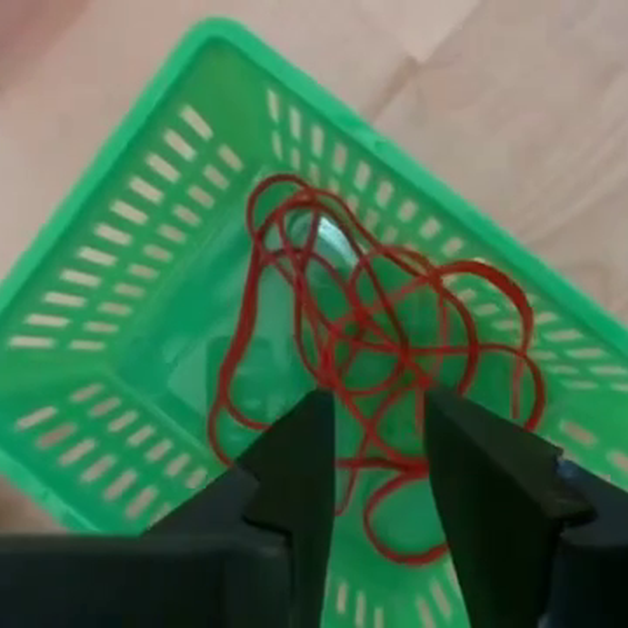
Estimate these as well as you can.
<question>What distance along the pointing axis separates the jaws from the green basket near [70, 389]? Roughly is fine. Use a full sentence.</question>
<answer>The remaining forward travel before the fingers are even with the green basket near [70, 389] is 0.04 m.</answer>
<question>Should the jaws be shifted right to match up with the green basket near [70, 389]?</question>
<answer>no</answer>
